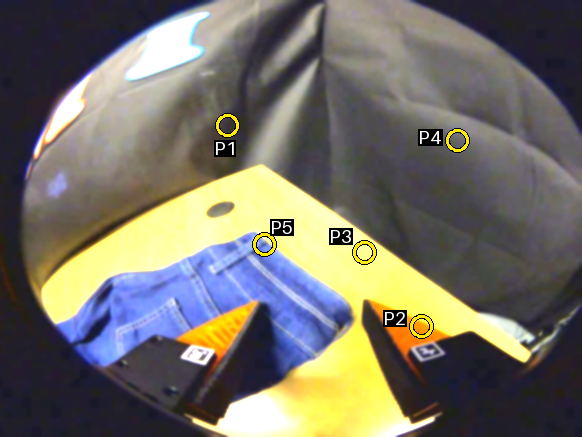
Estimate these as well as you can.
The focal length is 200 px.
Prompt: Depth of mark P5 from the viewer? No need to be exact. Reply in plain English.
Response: About 0.24 m.

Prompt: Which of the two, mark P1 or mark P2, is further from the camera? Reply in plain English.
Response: Probably mark P1.

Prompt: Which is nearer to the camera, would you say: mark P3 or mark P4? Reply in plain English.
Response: That would be mark P3.

